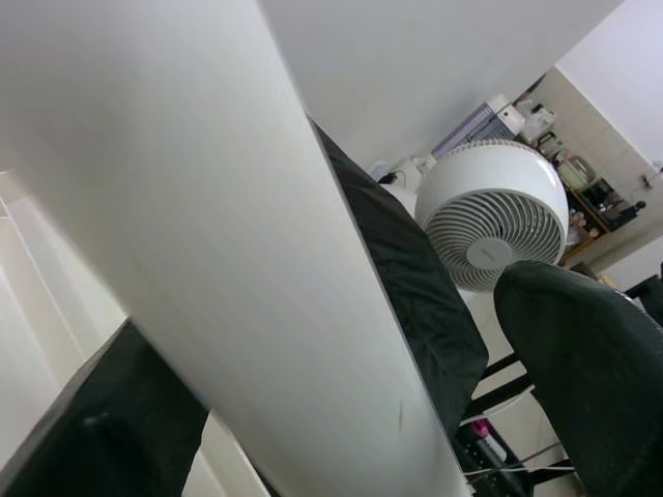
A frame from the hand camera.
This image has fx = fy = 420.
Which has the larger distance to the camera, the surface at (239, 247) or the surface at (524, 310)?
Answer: The surface at (524, 310).
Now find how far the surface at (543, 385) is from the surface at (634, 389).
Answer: 2.1 cm.
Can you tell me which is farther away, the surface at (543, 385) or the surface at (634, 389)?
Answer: The surface at (543, 385).
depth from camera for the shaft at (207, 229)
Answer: 6.0 cm.
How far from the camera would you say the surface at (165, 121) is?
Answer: 5.7 cm.
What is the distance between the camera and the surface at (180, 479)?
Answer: 7.0 cm.
